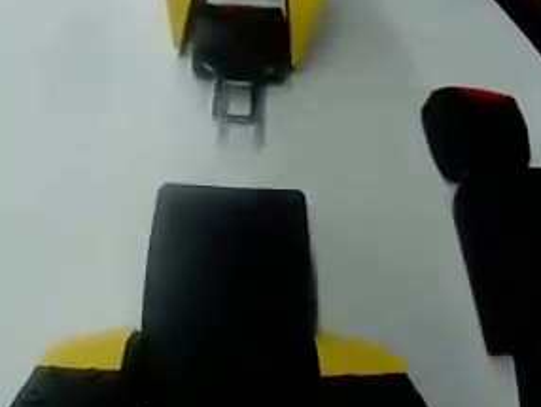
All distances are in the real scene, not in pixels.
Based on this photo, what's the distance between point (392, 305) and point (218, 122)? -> It comes to 11.4 cm.
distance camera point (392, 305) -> The depth is 14.6 cm.
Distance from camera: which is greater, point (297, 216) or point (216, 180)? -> My answer is point (216, 180).
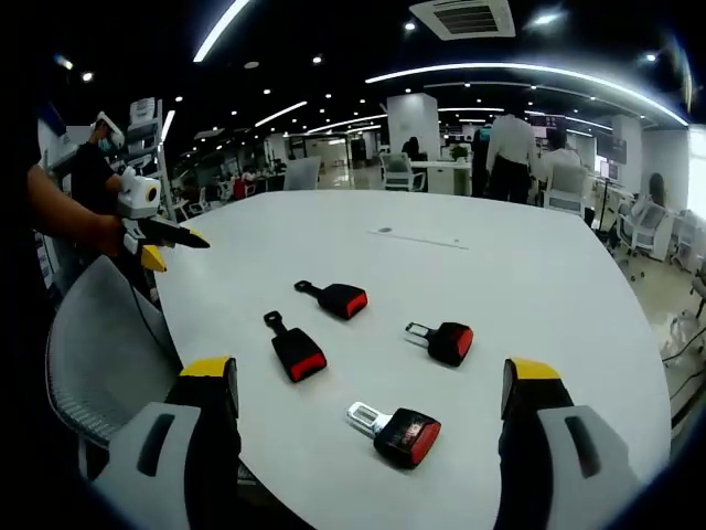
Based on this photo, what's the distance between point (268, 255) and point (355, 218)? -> It comes to 37.6 cm.
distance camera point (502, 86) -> The depth is 348.4 cm.
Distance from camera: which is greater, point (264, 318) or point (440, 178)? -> My answer is point (440, 178).
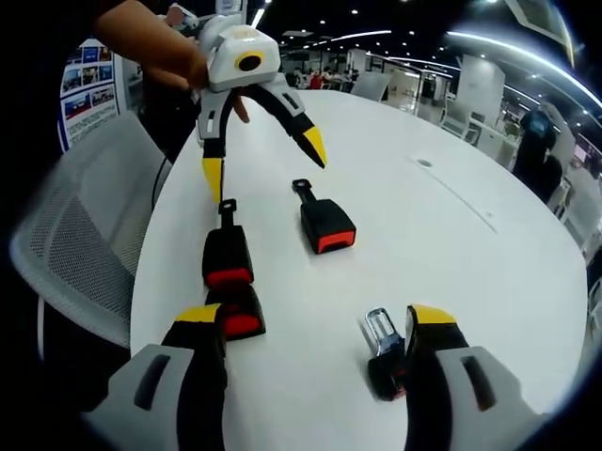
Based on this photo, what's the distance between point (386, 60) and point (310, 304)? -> It comes to 673.0 cm.
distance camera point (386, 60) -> The depth is 414.2 cm.
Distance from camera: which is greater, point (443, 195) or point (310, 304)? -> My answer is point (443, 195).
